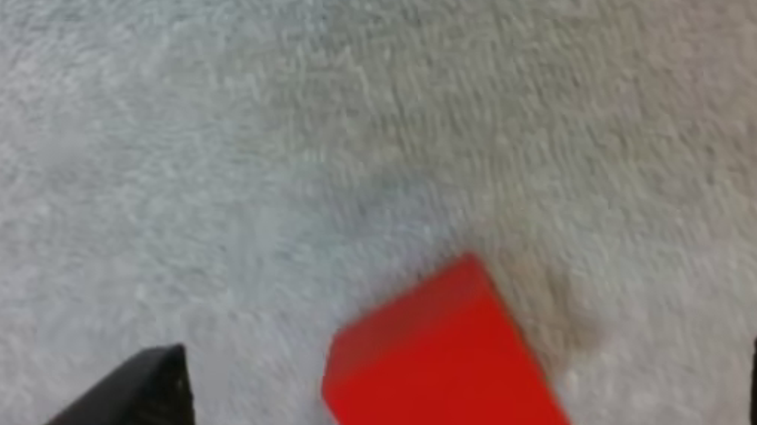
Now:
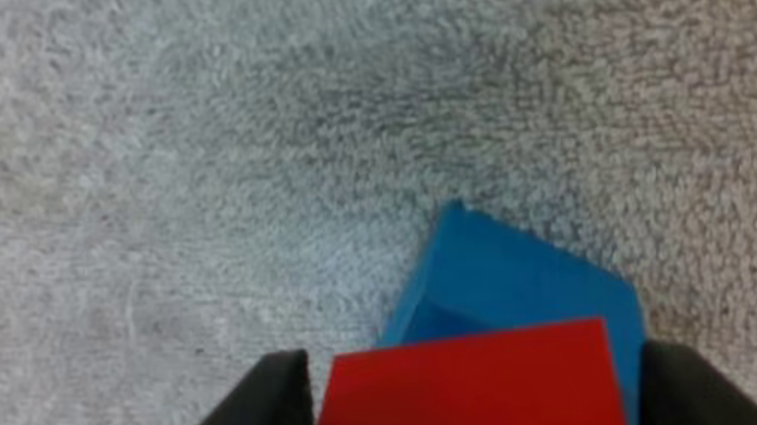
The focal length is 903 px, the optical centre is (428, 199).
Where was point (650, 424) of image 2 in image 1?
on the gripper
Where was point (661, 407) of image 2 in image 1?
on the gripper
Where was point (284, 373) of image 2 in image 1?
on the gripper
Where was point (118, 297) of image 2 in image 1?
out of view
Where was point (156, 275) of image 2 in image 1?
out of view
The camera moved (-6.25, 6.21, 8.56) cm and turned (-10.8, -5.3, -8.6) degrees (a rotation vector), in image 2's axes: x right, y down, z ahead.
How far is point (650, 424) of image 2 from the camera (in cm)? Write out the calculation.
Same point in image 1: it moves with the camera, so can't triangulate
Estimated depth ≈ 11.0 cm
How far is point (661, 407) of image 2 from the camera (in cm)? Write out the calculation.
Same point in image 1: it moves with the camera, so can't triangulate
Estimated depth ≈ 10.6 cm
